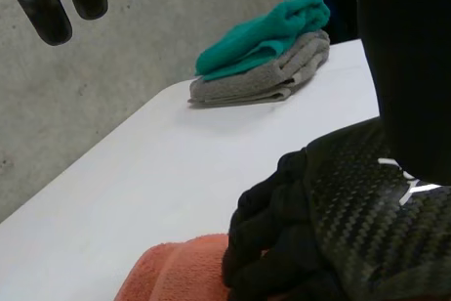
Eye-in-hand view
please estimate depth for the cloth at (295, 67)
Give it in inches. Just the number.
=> 22
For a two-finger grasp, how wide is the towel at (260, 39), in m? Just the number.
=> 0.07
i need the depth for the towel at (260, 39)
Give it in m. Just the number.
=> 0.57
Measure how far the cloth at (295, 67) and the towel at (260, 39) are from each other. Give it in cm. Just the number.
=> 7
